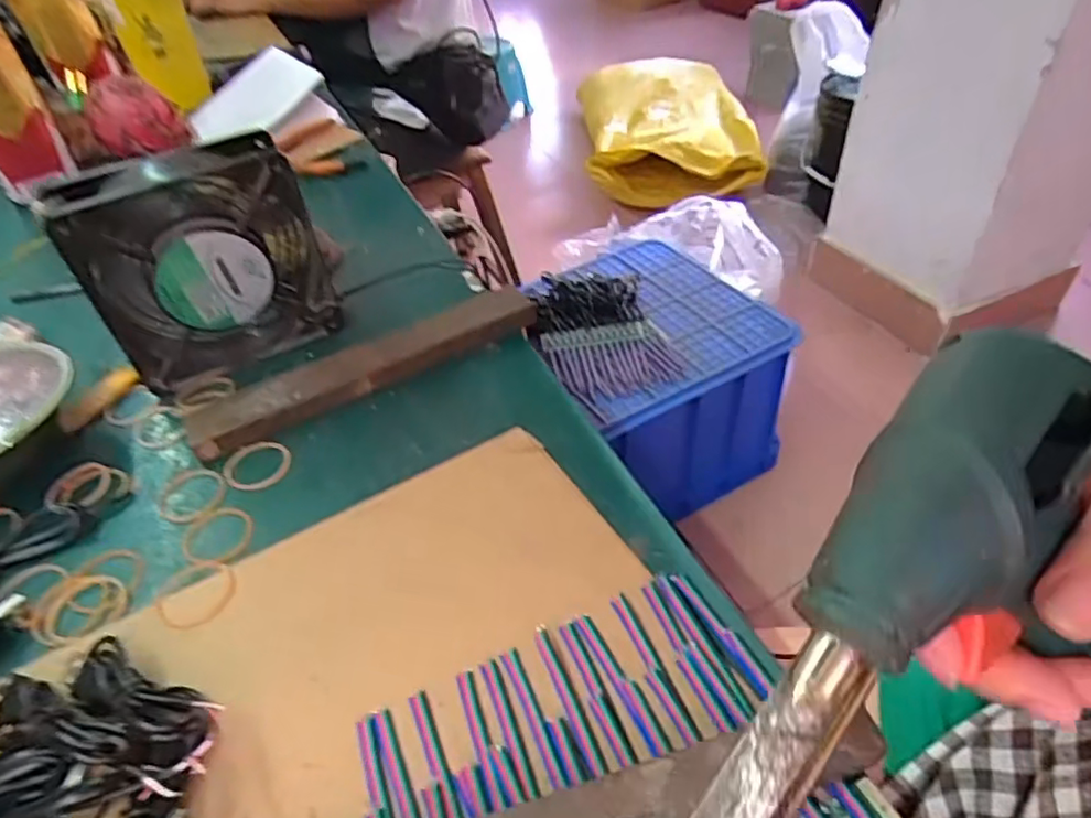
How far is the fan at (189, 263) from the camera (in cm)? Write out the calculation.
Opposite edges: (87, 297), (310, 214)
Real size ≈ 13.9 cm
Size in the image = √((310 - 87)² + (297 - 214)²) = 238 px
Focal length ≈ 690 px
Distance = focal length × real size / size in the image = 690 × 13.9 / 238 = 40.3 cm
